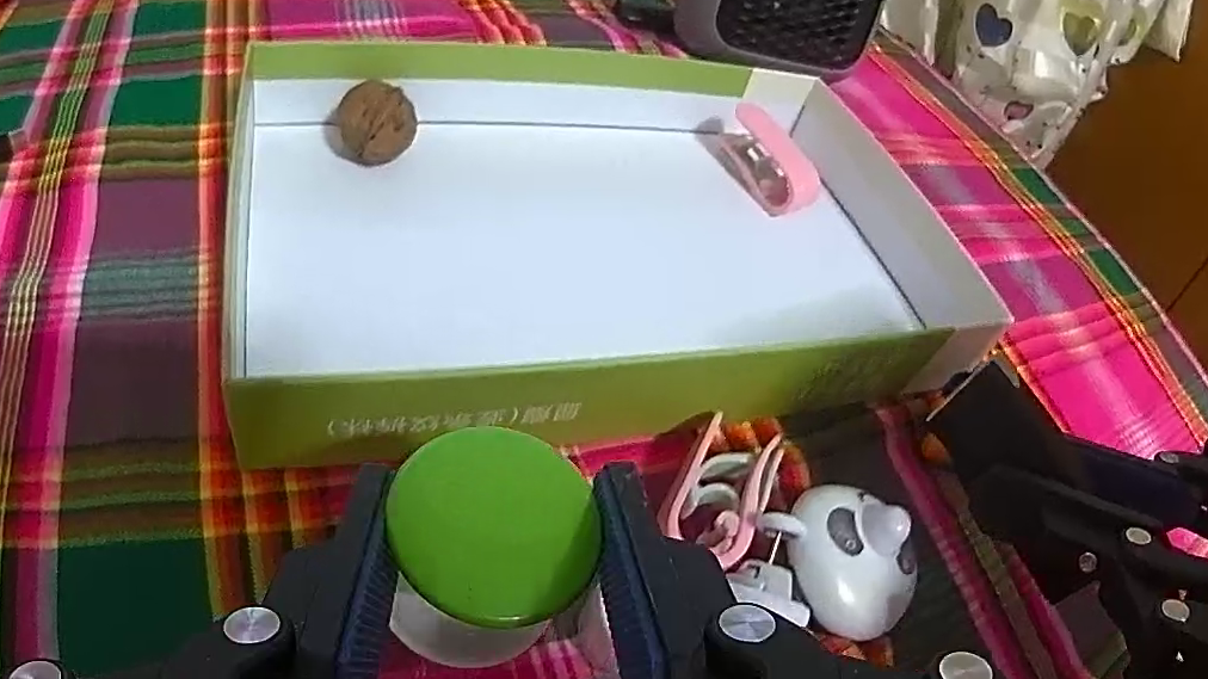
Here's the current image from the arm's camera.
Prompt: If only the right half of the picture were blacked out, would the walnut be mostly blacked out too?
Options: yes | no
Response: no

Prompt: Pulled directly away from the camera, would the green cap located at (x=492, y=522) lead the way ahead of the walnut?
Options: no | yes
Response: no

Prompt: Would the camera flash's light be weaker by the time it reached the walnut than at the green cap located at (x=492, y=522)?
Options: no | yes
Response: yes

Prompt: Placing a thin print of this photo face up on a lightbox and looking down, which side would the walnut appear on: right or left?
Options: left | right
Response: left

